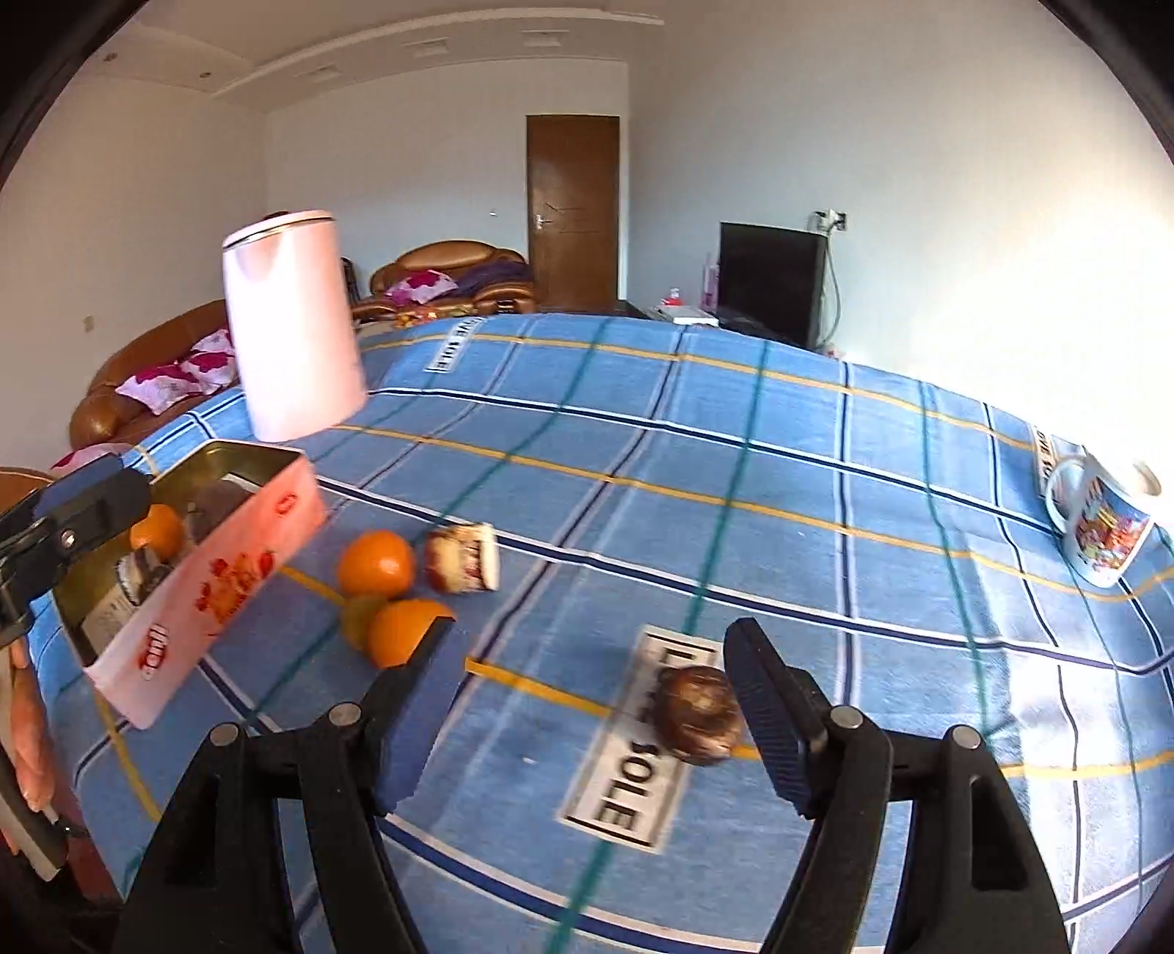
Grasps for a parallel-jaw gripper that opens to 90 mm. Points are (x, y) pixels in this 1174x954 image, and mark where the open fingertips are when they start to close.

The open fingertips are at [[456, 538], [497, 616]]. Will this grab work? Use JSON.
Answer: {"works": true}

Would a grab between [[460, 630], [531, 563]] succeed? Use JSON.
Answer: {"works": false, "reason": "slips"}

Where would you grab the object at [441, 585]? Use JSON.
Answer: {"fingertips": [[424, 601], [499, 545]]}

